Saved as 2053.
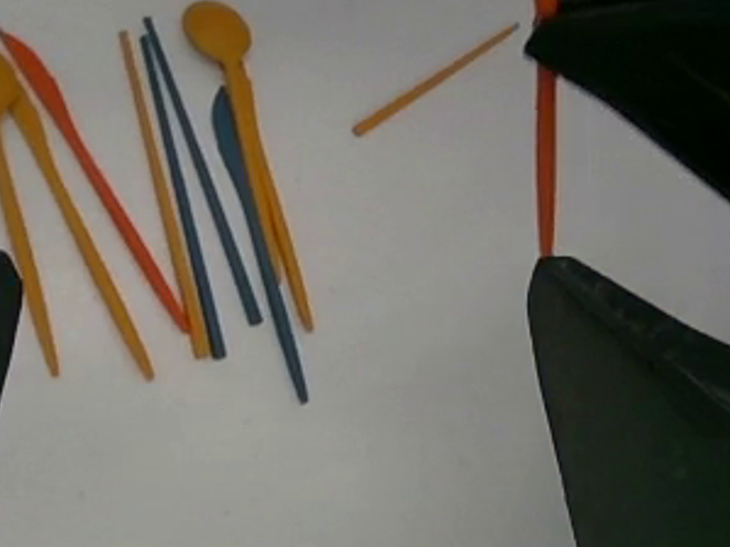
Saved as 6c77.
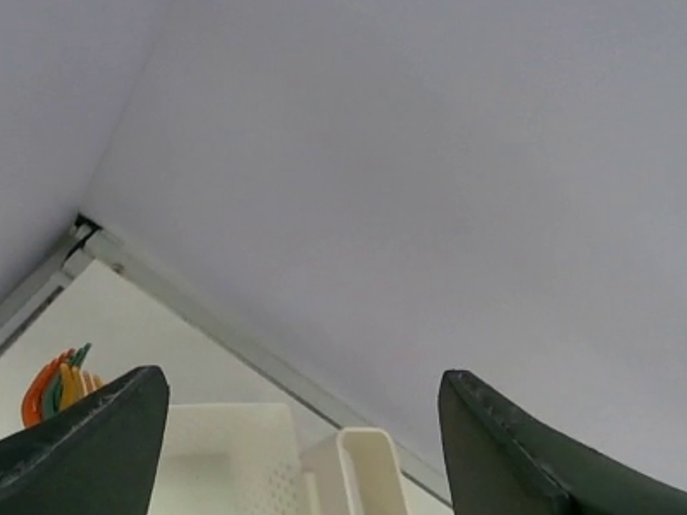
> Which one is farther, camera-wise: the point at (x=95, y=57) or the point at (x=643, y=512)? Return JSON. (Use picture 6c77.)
{"value": "point at (x=95, y=57)"}
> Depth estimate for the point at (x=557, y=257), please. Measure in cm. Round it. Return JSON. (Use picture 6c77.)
{"value_cm": 45}
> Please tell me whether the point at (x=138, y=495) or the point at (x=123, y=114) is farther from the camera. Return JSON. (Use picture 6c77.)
{"value": "point at (x=123, y=114)"}
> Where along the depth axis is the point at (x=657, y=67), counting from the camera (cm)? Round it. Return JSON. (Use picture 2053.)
{"value_cm": 26}
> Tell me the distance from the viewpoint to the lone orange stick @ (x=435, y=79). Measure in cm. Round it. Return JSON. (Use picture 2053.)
{"value_cm": 65}
